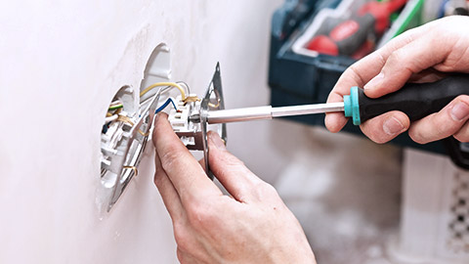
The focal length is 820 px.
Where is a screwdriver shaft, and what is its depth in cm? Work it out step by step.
Position in the image: (270, 112)
Endpoints: (207, 117), (343, 106)
Apparent span = √((343 − 207)² + (117 − 106)²) = 136 px
Physical span ≈ 9.5 cm
Distance from the camera = focal length × physical span ÷ apparent span = 820 × 9.5 ÷ 136 = 57.3 cm
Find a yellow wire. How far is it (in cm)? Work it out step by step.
Position in the image: (165, 84)
Endpoints: (145, 88), (183, 89)
Apparent span = √((183 − 145)² + (89 − 88)²) = 38 px
Physical span ≈ 2.8 cm
Distance from the camera = focal length × physical span ÷ apparent span = 820 × 2.8 ÷ 38 = 60.4 cm
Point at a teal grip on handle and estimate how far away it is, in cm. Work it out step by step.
Position in the image: (352, 106)
Endpoints: (352, 87), (354, 124)
Apparent span = √((354 − 352)² + (124 − 87)²) = 37 px
Physical span ≈ 2.6 cm
Distance from the camera = focal length × physical span ÷ apparent span = 820 × 2.6 ÷ 37 = 57.6 cm
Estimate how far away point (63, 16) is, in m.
0.480
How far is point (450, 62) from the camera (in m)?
0.585
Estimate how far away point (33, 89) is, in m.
0.470
